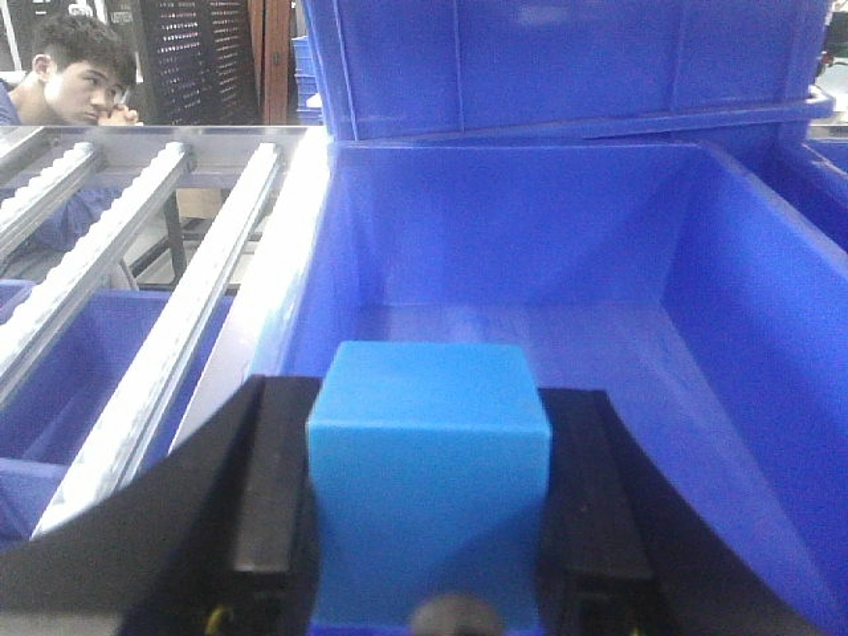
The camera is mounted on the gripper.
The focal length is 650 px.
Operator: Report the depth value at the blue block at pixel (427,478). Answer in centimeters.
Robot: 9.0
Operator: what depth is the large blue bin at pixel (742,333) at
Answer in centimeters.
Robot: 50.0
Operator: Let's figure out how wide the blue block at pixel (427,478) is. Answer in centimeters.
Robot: 3.2
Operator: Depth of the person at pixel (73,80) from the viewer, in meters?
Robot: 1.385
